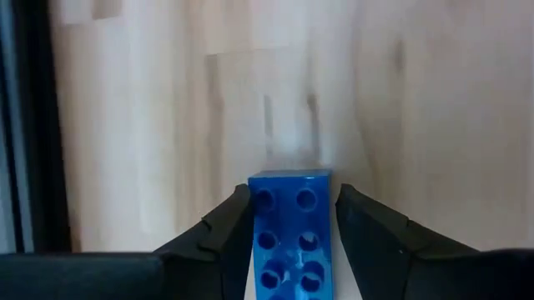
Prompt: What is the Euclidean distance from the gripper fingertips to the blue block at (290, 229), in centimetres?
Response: 1.3 centimetres

